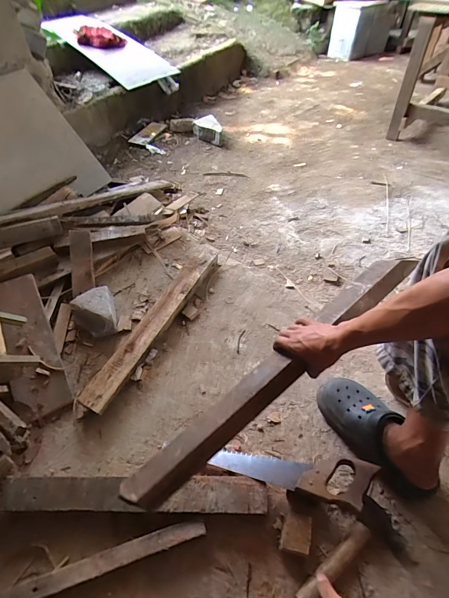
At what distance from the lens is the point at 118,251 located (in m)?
1.087

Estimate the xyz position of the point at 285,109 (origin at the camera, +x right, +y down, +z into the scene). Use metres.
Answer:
(0.402, -1.259, 2.176)

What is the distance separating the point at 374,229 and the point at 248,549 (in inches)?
45.43

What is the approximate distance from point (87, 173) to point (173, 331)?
3.027ft

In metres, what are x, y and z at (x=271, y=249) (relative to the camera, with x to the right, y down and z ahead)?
(0.171, -0.180, 1.191)

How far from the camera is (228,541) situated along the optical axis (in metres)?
0.603

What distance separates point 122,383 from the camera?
784 mm

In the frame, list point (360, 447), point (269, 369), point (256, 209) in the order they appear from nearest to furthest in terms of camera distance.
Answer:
1. point (269, 369)
2. point (360, 447)
3. point (256, 209)

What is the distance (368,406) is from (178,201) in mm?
1008

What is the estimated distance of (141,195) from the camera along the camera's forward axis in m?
1.264

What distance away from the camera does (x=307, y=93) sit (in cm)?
246.5

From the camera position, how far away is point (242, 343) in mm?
886

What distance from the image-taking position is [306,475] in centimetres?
61.8

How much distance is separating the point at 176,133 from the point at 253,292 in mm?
1149

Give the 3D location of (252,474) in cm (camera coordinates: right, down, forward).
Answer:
(5.5, 34.5, 64.3)

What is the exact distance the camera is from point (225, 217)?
132.8cm

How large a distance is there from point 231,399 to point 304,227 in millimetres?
892

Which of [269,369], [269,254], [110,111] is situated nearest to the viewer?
[269,369]

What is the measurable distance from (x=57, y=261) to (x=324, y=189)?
1155 mm

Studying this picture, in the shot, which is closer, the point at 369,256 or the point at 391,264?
the point at 391,264

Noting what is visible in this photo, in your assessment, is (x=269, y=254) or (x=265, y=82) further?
(x=265, y=82)

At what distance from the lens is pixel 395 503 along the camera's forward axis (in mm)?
636

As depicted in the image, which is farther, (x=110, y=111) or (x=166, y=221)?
(x=110, y=111)
